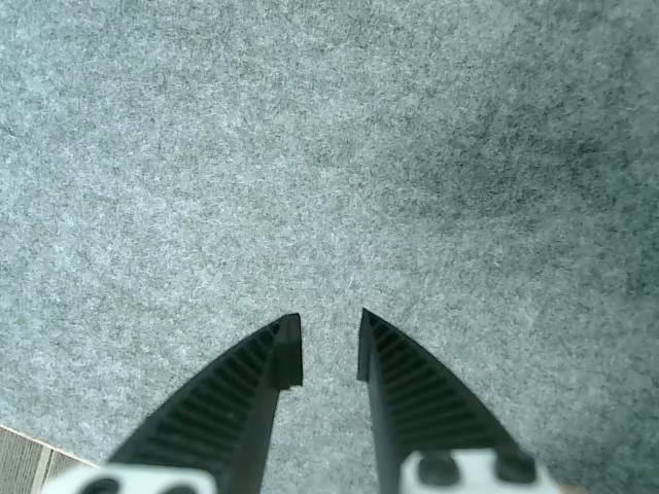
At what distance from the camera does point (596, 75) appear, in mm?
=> 192 millimetres
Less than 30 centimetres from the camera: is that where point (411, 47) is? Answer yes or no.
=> yes
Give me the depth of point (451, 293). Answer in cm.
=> 21.6 centimetres
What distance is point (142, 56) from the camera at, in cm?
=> 21.2 centimetres
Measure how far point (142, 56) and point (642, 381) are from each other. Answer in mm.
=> 271 millimetres
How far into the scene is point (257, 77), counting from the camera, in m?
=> 0.208 metres
